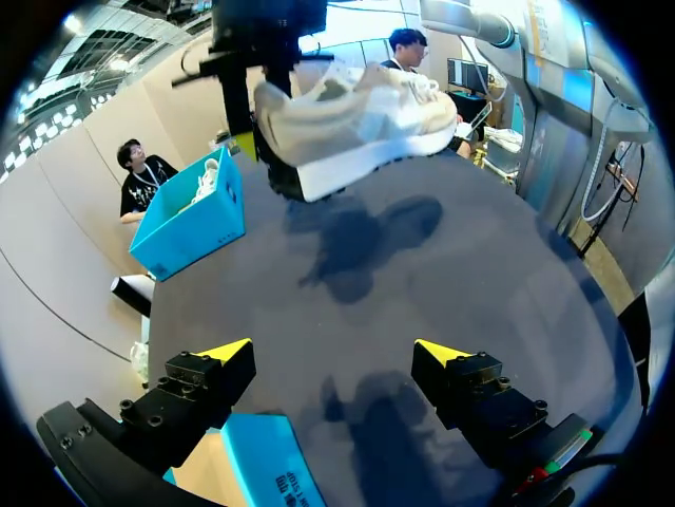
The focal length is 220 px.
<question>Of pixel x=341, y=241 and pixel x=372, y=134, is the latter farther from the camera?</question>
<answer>No</answer>
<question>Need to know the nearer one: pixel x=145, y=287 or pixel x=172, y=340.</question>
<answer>Pixel x=172, y=340</answer>
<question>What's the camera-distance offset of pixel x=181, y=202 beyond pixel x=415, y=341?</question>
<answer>Roughly 413 mm</answer>
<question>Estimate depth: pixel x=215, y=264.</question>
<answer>Roughly 473 mm</answer>
